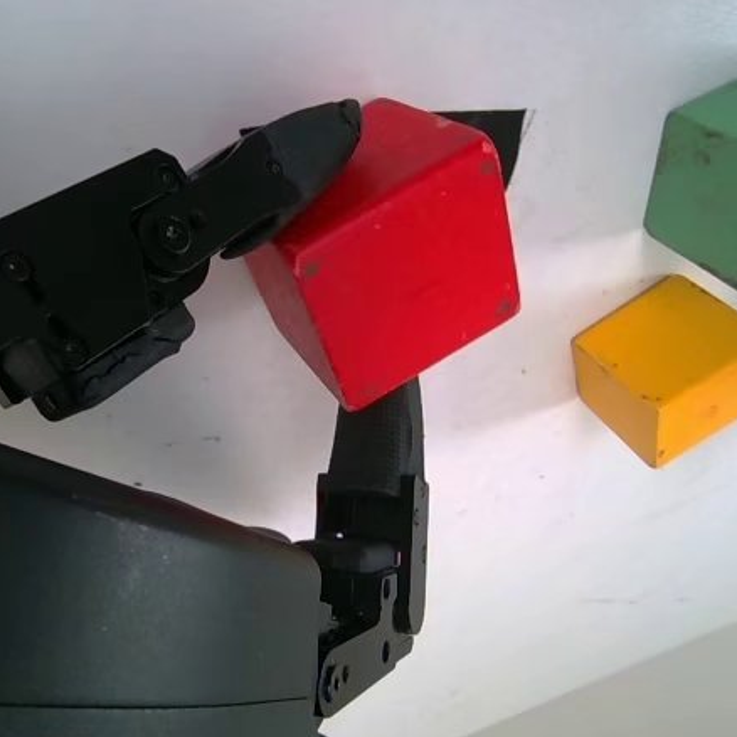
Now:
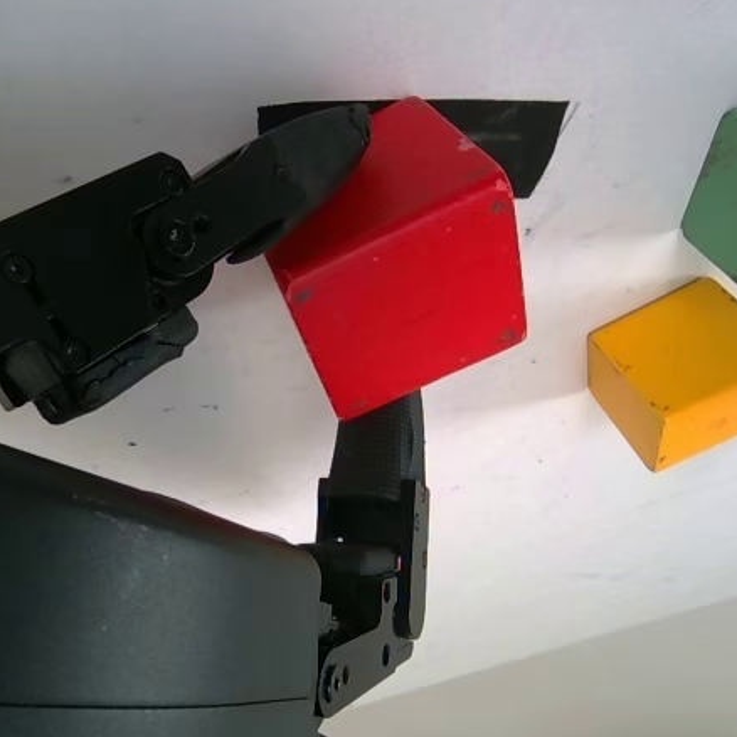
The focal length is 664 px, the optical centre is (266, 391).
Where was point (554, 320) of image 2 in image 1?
[538, 326]
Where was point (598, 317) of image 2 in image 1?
[579, 321]
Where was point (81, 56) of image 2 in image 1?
[73, 88]
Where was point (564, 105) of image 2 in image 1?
[522, 113]
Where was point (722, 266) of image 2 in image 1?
[689, 256]
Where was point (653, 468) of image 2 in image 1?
[654, 464]
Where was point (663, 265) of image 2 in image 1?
[633, 264]
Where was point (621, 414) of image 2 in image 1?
[614, 414]
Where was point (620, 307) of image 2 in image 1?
[598, 309]
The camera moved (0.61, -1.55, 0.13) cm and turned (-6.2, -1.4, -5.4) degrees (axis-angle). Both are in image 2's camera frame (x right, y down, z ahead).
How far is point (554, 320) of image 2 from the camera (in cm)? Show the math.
Same point in image 1: (538, 326)
Lens distortion: small
Without the rotation = (538, 326) rotated by (6.2, 1.4, 5.4) degrees = (570, 279)
Shift in y = 279 - 320 = -41 px
Pixels from centre = 279 - 391 = -112 px
Depth = (focal length × move down - pixels from centre × move ahead) / shift = (664 × (-1.55) - (-112) × 0.13) / (-41) = (-1029.2 - (-14.56)) / (-41) = -1014.64 / (-41) = 24.7 cm
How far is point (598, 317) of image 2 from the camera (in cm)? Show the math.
Same point in image 1: (579, 321)
Lens distortion: small
Without the rotation = (579, 321) rotated by (6.2, 1.4, 5.4) degrees = (613, 278)
Shift in y = 278 - 317 = -39 px
Pixels from centre = 278 - 391 = -113 px
Depth = (focal length × move down - pixels from centre × move ahead) / shift = (664 × (-1.55) - (-113) × 0.13) / (-39) = (-1029.2 - (-14.69)) / (-39) = -1014.51 / (-39) = 26.0 cm
